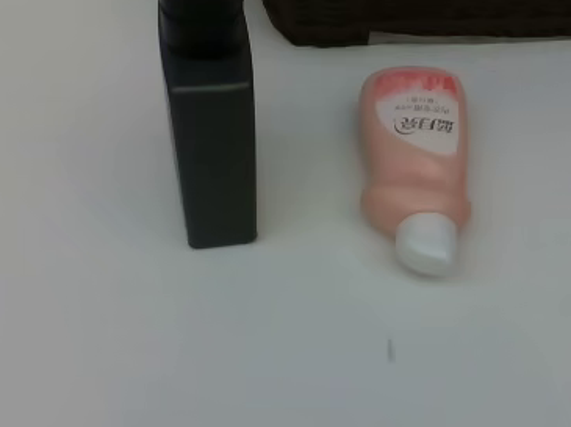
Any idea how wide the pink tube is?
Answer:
Approx. 48 millimetres.
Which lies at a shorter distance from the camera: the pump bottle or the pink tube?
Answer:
The pump bottle.
